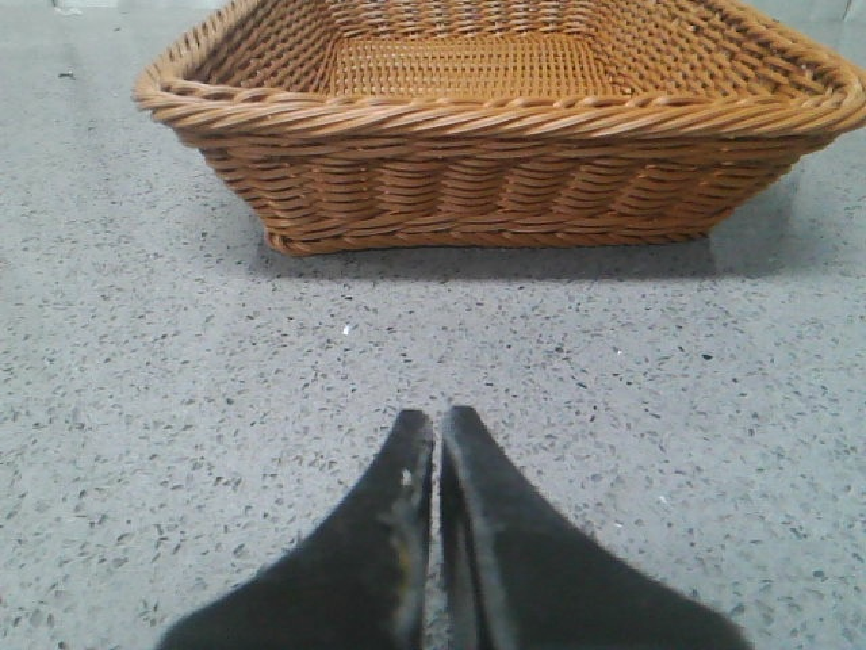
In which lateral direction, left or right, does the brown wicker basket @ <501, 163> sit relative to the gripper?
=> Right.
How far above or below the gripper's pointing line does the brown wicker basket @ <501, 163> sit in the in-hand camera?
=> 3.7 centimetres up.
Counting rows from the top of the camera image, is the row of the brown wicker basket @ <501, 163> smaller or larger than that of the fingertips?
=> Smaller.
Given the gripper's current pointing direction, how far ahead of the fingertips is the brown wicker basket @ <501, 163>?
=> 11.8 centimetres.
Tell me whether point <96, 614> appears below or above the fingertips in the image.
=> Below.
